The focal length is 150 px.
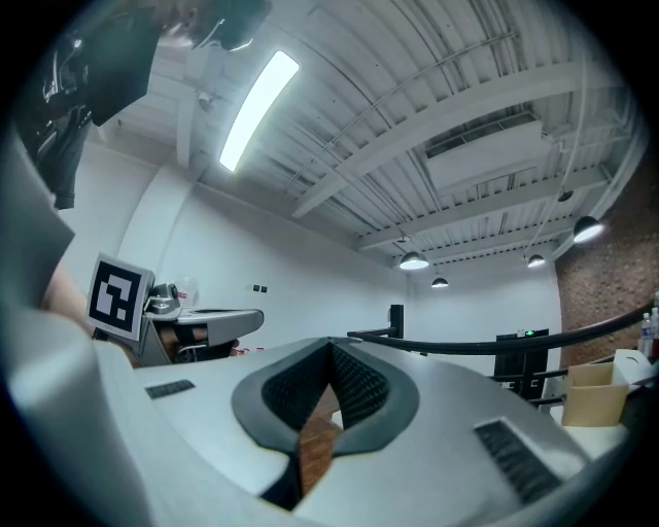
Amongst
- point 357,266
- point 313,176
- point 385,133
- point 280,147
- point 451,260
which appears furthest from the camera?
point 451,260

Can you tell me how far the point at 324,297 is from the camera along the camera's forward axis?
116.94 inches

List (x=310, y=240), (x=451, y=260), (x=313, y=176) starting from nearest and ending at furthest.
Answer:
(x=313, y=176), (x=310, y=240), (x=451, y=260)

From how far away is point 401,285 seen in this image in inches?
204.43

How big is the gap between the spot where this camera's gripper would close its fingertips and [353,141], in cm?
212.4

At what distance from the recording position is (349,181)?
5.682 ft

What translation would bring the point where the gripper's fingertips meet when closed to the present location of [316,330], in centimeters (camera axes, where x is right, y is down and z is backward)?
(-24.9, 122.4, -260.9)

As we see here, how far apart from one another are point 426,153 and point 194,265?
314.9 cm

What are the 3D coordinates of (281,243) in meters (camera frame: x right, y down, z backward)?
(-0.828, -0.308, -2.560)

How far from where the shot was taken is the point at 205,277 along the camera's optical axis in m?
1.730

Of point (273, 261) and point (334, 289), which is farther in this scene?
point (334, 289)

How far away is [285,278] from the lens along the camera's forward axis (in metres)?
2.516

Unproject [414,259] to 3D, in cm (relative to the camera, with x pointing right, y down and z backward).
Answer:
(139.6, -2.8, -241.0)

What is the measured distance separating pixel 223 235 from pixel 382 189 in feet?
8.252

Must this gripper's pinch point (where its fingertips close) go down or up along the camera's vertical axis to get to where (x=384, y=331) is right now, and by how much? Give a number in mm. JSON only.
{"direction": "down", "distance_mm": 884}

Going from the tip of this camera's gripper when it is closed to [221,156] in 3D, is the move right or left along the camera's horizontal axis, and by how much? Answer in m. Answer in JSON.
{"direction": "left", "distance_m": 1.075}

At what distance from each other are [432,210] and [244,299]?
3555 millimetres

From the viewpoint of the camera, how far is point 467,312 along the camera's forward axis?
3871mm

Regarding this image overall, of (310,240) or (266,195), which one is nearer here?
(266,195)

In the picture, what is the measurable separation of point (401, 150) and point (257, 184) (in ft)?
7.375

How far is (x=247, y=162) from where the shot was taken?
191.9 cm

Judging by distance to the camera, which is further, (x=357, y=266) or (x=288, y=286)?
(x=357, y=266)

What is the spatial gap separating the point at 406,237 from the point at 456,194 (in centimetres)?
115.6

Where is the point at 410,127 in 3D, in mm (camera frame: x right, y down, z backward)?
(781, -1320, -1142)

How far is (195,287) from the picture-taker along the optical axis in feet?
5.173

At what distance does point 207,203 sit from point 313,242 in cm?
192.4

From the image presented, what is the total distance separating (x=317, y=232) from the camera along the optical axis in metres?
3.107
